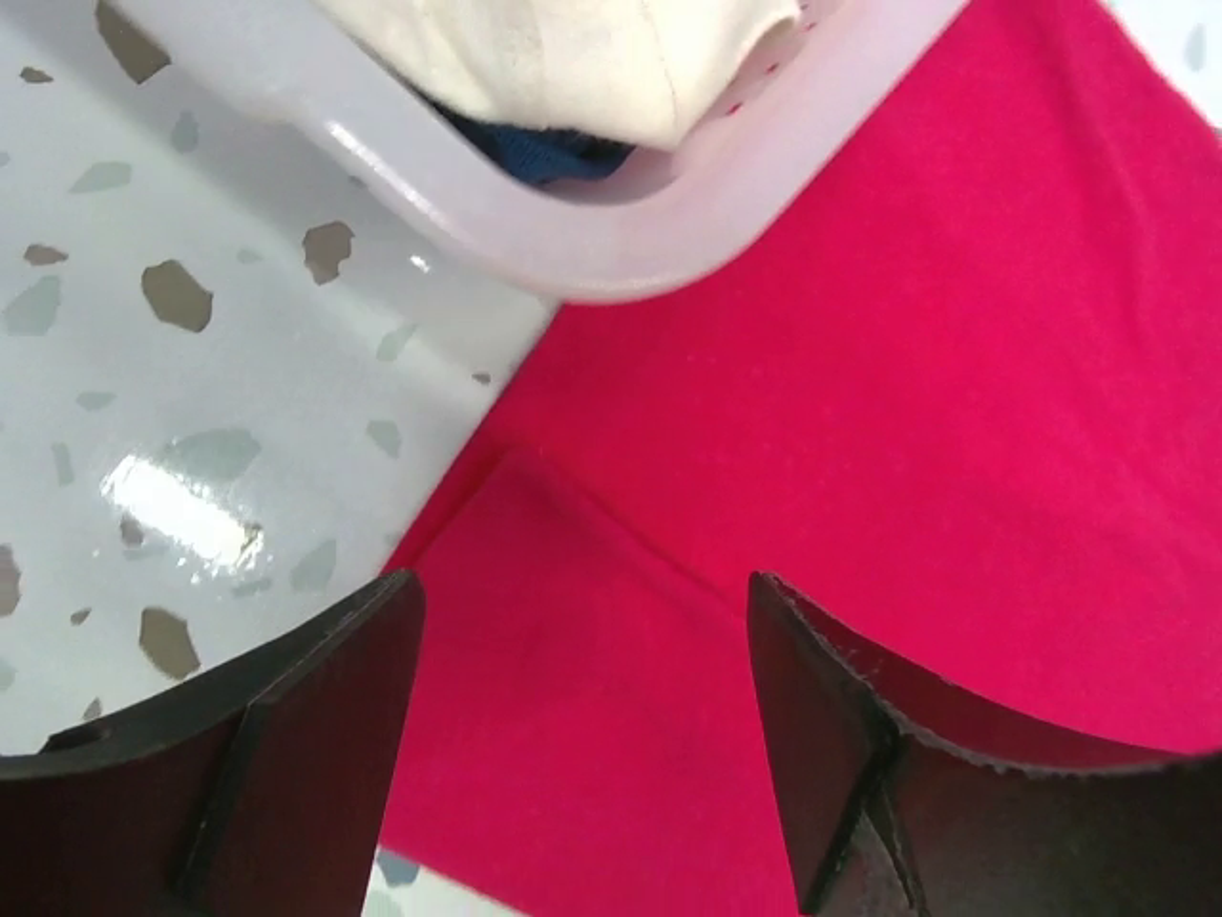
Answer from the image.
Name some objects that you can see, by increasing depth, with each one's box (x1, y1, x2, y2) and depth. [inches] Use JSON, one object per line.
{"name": "white plastic basket", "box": [116, 0, 968, 302], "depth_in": 4.4}
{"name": "white cloth", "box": [317, 0, 800, 149], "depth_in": 4.8}
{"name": "dark blue cloth", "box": [433, 103, 634, 185], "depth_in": 4.9}
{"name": "red cloth", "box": [382, 458, 794, 917], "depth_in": 9.0}
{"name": "red cloth", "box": [397, 0, 1222, 751], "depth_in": 9.7}

